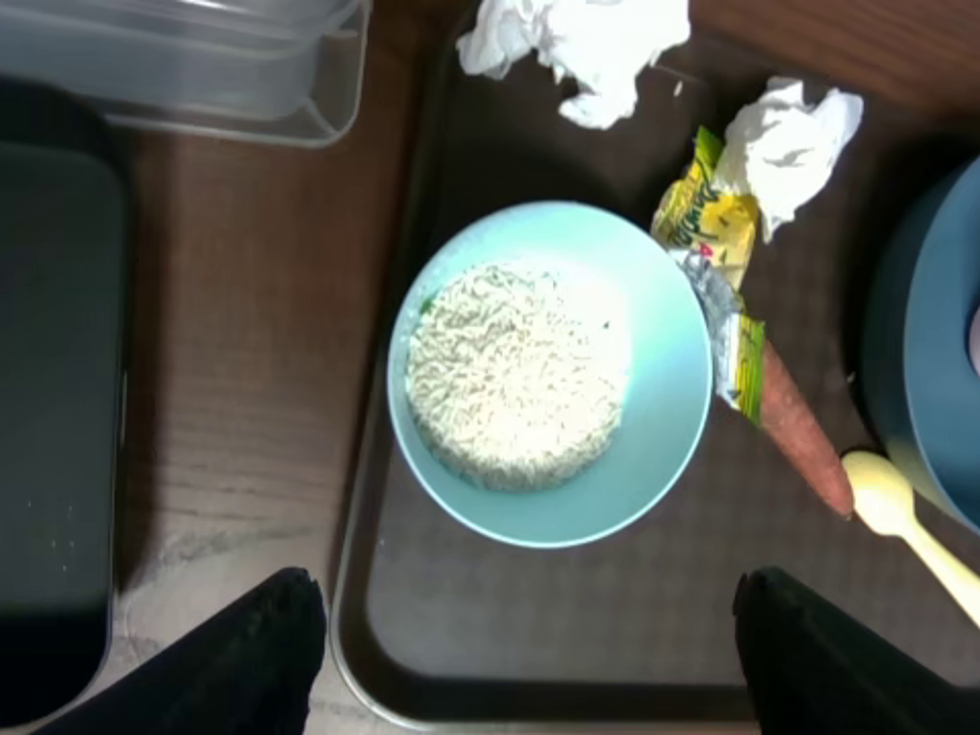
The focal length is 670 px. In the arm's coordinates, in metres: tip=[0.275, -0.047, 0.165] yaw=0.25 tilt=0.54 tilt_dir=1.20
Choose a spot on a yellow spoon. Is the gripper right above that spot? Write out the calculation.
Yellow spoon: pixel (880, 488)
Spot straight below the gripper: (375, 446)
Error right in the picture ≈ 0.239 m
Error up in the picture ≈ -0.028 m
Picture right, in the arm's axes = (cos(yaw), sin(yaw)) = (cos(0.25), sin(0.25)) = (0.969, 0.247)
Picture up, in the arm's axes = (-sin(yaw), cos(yaw)) = (-0.247, 0.969)
Move = error right × picture right + error up × picture up = 0.239 × (0.969, 0.247) + (-0.028) × (-0.247, 0.969) = (0.239, 0.032) m
Target = tip + move = (0.275, -0.047) + (0.239, 0.032) = (0.514, -0.015) m
Distance to move = √(0.239² + 0.032²) = 0.241 m
Lined up (within 0.02 m)? 0.241 ≥ 0.02, so no
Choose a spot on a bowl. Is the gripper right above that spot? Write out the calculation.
Bowl: pixel (564, 235)
Spot straight below the gripper: (375, 446)
Error right in the picture ≈ 0.063 m
Error up in the picture ≈ 0.079 m
Picture right, in the arm's axes = (cos(yaw), sin(yaw)) = (cos(0.25), sin(0.25)) = (0.969, 0.247)
Picture up, in the arm's axes = (-sin(yaw), cos(yaw)) = (-0.247, 0.969)
Move = error right × picture right + error up × picture up = 0.063 × (0.969, 0.247) + 0.079 × (-0.247, 0.969) = (0.042, 0.092) m
Target = tip + move = (0.275, -0.047) + (0.042, 0.092) = (0.317, 0.045) m
Distance to move = √(0.042² + 0.092²) = 0.101 m
Lined up (within 0.02 m)? 0.101 ≥ 0.02, so no
